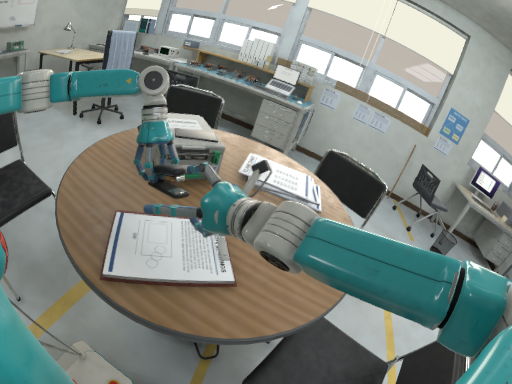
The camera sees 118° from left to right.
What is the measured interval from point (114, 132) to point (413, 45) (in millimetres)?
3904

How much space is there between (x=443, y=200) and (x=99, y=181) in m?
4.103

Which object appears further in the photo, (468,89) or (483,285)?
(468,89)

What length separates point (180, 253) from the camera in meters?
0.558

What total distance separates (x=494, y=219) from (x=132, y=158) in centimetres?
390.4

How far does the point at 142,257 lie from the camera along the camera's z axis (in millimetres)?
509

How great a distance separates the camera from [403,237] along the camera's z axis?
2494 millimetres

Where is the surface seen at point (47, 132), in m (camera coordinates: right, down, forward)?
(-2.296, -0.655, 1.999)

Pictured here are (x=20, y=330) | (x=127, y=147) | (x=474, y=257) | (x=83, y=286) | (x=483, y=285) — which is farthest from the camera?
(x=474, y=257)

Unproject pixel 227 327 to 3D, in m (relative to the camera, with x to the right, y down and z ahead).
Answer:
(-0.058, 0.277, 0.454)

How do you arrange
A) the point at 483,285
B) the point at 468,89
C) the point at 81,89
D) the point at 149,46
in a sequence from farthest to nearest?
the point at 149,46, the point at 468,89, the point at 81,89, the point at 483,285

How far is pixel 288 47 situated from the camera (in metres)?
3.091

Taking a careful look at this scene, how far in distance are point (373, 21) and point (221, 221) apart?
139.70 inches

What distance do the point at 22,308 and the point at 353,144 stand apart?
379.1cm

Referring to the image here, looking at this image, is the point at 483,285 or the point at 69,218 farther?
the point at 69,218

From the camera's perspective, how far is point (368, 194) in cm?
136.6

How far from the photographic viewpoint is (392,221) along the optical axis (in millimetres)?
2731

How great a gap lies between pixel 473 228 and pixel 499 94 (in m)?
2.165

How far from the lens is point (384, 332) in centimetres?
134.9

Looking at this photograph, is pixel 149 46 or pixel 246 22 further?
pixel 149 46

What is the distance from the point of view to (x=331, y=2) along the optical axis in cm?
257.5

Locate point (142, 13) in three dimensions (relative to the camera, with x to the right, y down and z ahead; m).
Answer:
(-2.155, -3.389, 3.511)

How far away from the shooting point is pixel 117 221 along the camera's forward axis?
1.854 feet
